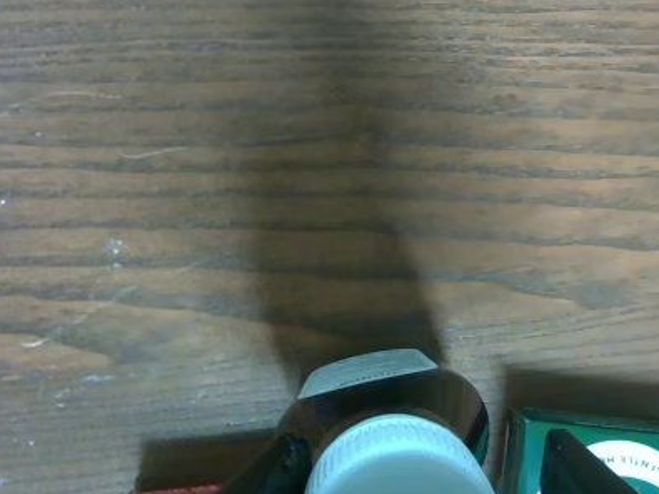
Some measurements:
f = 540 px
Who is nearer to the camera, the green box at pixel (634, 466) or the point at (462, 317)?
The green box at pixel (634, 466)
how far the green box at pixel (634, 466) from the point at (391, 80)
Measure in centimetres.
15.3 cm
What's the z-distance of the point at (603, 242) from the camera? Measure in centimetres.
18.6 cm
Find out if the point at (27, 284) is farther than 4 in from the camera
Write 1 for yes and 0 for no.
1
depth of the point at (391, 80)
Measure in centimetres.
19.6 cm
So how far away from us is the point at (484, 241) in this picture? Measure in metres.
0.188 m
